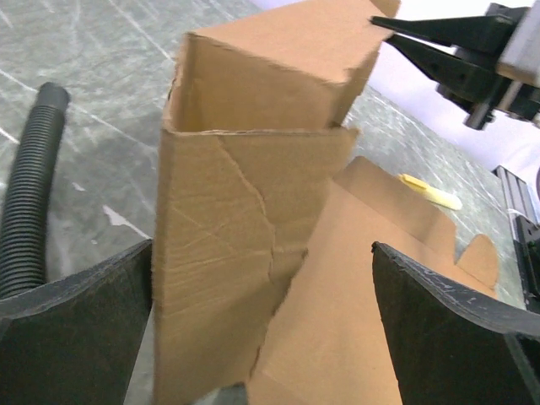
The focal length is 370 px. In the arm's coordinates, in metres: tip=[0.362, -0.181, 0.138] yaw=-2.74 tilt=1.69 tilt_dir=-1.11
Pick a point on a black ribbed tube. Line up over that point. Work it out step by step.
Black ribbed tube: pixel (24, 218)
Spot straight below the gripper: (265, 247)
Offset right in the picture ≈ -0.120 m
Offset up in the picture ≈ 0.055 m
Picture right, in the arm's axes = (cos(yaw), sin(yaw)) = (cos(-2.74), sin(-2.74)) = (-0.920, -0.391)
Picture up, in the arm's axes = (-sin(yaw), cos(yaw)) = (0.391, -0.920)
Move = offset right × picture right + offset up × picture up = -0.120 × (-0.920, -0.391) + 0.055 × (0.391, -0.920) = (0.132, -0.004) m
New position = tip + move = (0.362, -0.181) + (0.132, -0.004) = (0.494, -0.185) m
Length of the move = √(0.132² + (-0.004)²) = 0.132 m
Already lined up (within 0.02 m)? 0.132 ≥ 0.02, so no
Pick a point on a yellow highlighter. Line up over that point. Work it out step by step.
Yellow highlighter: pixel (436, 196)
Spot straight below the gripper: (265, 247)
Offset right in the picture ≈ 0.300 m
Offset up in the picture ≈ 0.293 m
Picture right, in the arm's axes = (cos(yaw), sin(yaw)) = (cos(-2.74), sin(-2.74)) = (-0.920, -0.391)
Picture up, in the arm's axes = (-sin(yaw), cos(yaw)) = (0.391, -0.920)
Move = offset right × picture right + offset up × picture up = 0.300 × (-0.920, -0.391) + 0.293 × (0.391, -0.920) = (-0.161, -0.387) m
New position = tip + move = (0.362, -0.181) + (-0.161, -0.387) = (0.201, -0.568) m
Length of the move = √((-0.161)² + (-0.387)²) = 0.419 m
Already lined up (within 0.02 m)? 0.419 ≥ 0.02, so no
